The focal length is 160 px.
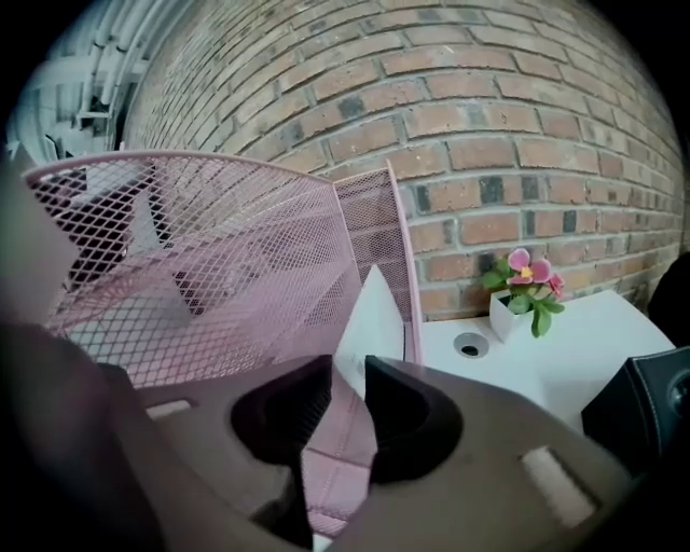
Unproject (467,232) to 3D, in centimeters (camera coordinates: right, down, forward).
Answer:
(19.5, -6.9, 21.8)

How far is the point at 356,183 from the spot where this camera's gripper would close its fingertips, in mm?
242

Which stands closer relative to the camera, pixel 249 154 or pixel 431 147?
pixel 431 147

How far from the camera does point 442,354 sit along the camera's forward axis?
22.8cm

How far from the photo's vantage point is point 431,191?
0.213 meters

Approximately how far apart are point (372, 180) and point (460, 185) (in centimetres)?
13.6

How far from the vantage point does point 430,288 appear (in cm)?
27.5

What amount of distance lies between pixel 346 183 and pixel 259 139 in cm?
21.2

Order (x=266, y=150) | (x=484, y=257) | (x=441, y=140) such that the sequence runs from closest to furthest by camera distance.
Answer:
(x=441, y=140) → (x=484, y=257) → (x=266, y=150)

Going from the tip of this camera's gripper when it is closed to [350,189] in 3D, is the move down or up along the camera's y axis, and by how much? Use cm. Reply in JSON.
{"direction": "up", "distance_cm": 19.3}

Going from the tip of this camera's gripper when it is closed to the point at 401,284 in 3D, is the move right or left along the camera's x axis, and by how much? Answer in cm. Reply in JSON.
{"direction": "right", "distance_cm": 11.0}

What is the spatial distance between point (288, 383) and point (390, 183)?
0.868ft

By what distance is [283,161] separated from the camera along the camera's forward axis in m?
0.256

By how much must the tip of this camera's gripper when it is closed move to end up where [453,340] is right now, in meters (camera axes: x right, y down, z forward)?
(0.196, 0.059, 0.135)

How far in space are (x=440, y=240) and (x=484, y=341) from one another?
0.608 feet

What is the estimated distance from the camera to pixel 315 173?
0.251m

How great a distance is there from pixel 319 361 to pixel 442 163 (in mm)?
288

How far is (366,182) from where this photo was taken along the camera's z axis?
0.235 meters

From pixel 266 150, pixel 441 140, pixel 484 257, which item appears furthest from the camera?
pixel 266 150

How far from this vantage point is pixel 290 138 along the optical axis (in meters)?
0.234

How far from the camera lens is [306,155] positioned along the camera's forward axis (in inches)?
9.50

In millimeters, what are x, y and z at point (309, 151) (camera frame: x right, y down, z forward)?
(-59, -213, 237)

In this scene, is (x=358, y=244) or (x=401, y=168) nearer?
(x=401, y=168)

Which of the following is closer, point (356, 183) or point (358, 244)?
point (356, 183)

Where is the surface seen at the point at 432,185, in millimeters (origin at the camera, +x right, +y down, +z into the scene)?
(132, -135, 209)

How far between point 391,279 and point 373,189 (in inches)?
6.18

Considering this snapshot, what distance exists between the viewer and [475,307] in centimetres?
26.1
